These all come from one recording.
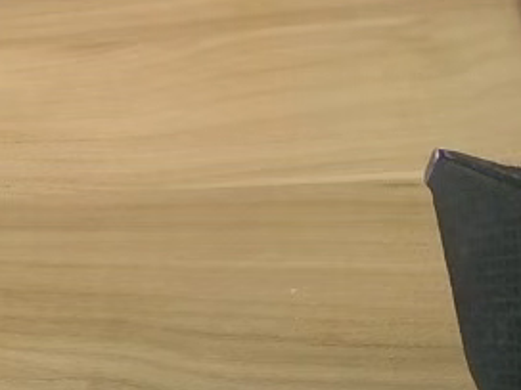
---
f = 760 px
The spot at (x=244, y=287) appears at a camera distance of 271 millimetres.
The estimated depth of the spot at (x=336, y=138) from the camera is 290 millimetres.
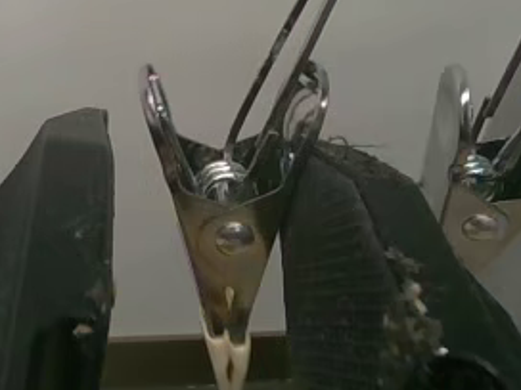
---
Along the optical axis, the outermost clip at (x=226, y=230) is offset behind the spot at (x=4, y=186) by 26 millimetres.
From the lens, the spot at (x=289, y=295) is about 98 millimetres away.
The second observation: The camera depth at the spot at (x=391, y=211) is 80 millimetres.
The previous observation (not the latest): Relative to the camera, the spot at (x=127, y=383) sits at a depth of 262 millimetres.
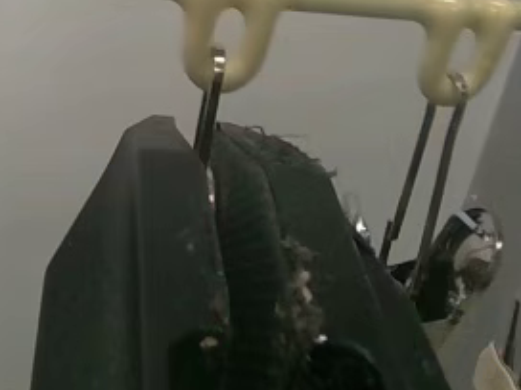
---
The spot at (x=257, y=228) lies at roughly 77 millimetres from the camera.
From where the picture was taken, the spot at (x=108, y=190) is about 81 millimetres away.
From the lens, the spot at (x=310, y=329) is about 68 millimetres away.
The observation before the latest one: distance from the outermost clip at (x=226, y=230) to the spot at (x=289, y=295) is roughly 13 millimetres
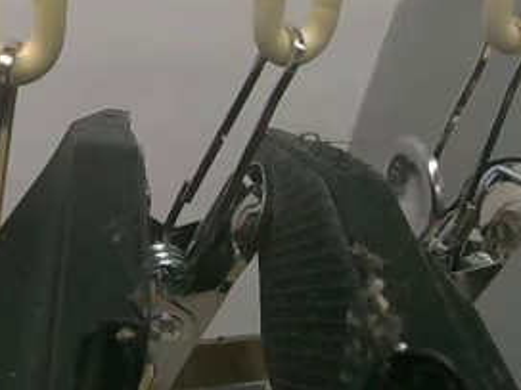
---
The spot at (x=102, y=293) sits 64 millimetres from the camera.
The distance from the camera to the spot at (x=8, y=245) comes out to 70 millimetres.
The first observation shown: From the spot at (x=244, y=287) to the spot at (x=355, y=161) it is 61 millimetres.
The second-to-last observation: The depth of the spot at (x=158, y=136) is 87 millimetres.
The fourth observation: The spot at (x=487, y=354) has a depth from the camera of 71 millimetres.
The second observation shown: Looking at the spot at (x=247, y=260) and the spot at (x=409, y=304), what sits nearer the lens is the spot at (x=409, y=304).
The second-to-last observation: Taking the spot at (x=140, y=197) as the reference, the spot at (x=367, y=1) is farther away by 67 millimetres.
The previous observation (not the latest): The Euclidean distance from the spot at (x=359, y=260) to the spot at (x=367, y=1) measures 78 millimetres.
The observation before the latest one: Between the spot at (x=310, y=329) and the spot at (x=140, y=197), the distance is 21 millimetres.
